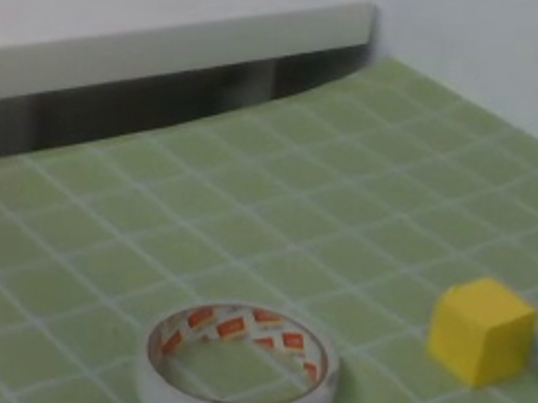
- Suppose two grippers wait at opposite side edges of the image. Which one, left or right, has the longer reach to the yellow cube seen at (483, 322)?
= left
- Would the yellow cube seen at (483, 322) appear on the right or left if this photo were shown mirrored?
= left
